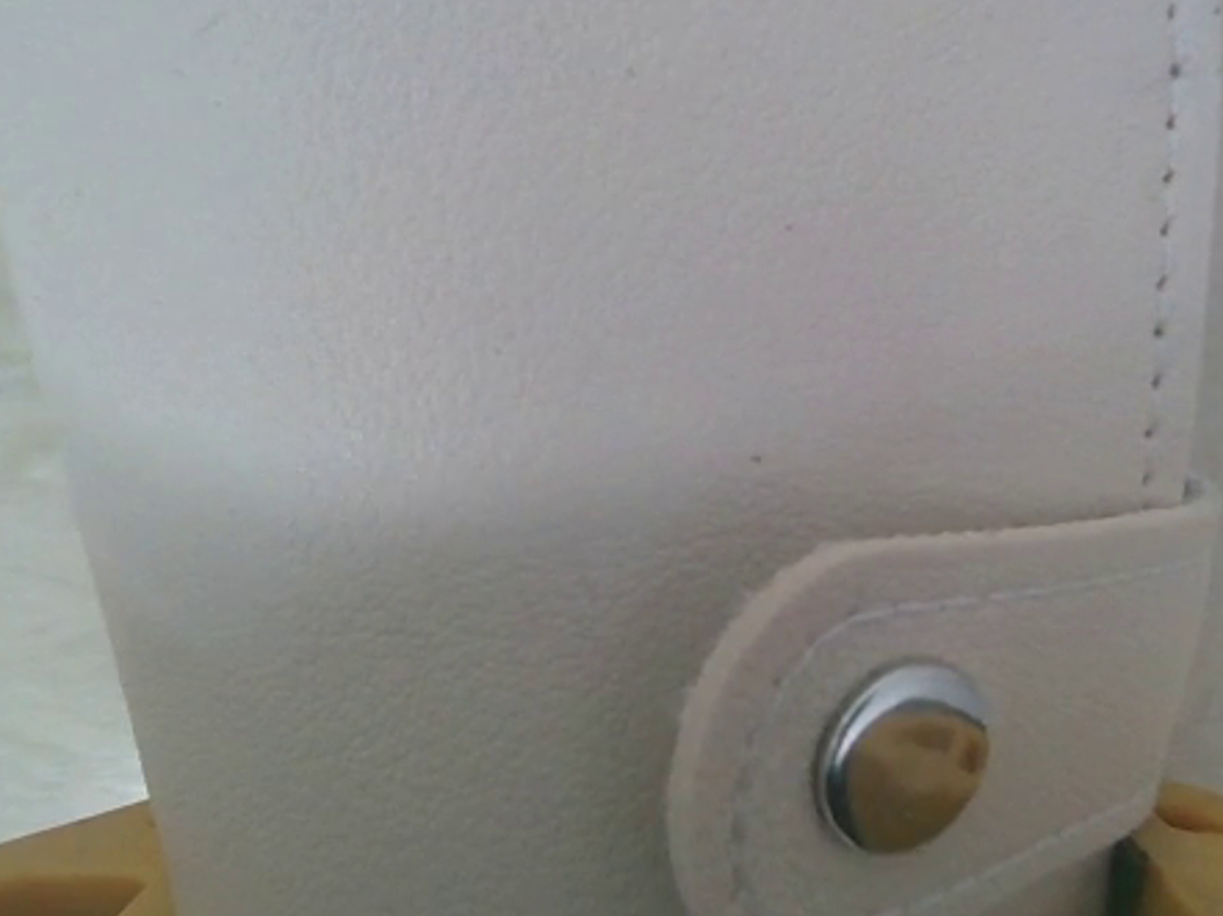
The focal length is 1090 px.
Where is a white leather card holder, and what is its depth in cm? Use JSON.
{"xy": [557, 264], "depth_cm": 5.1}
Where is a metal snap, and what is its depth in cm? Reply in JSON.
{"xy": [900, 754], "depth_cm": 5.6}
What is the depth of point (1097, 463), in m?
0.061
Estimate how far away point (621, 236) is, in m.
0.052
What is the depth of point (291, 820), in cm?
5.6
